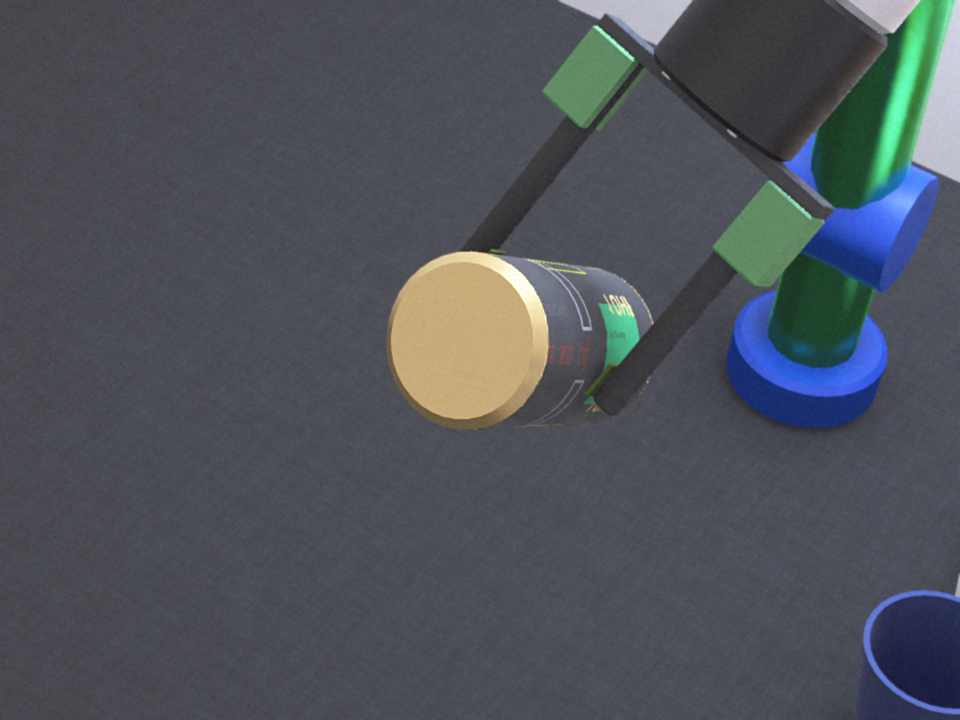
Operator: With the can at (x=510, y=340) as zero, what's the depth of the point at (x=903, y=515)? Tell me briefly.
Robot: 0.46 m farther.
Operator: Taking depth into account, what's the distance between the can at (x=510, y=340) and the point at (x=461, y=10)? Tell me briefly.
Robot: 0.81 m
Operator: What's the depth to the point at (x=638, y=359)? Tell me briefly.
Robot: That's 0.82 m.
